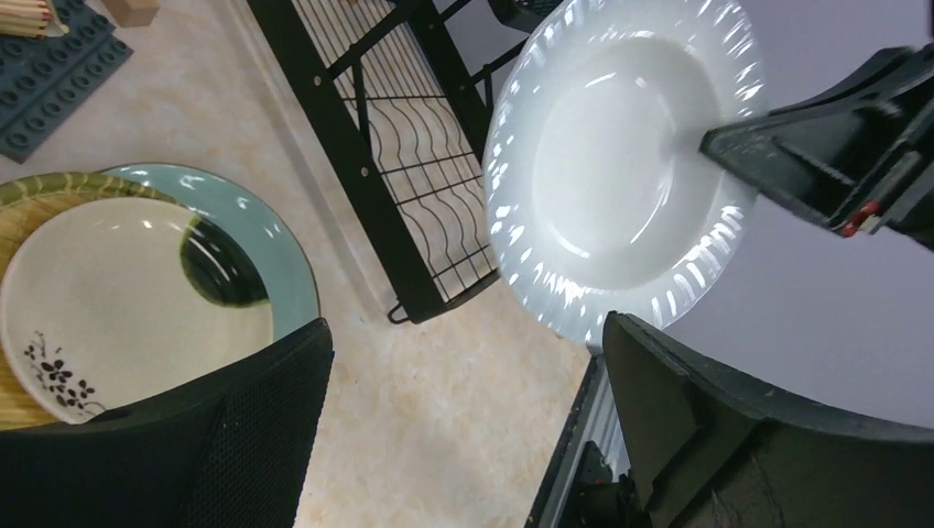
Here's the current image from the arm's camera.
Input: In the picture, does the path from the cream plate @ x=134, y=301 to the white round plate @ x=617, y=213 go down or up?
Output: up
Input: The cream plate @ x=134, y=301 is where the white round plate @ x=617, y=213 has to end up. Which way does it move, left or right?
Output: left
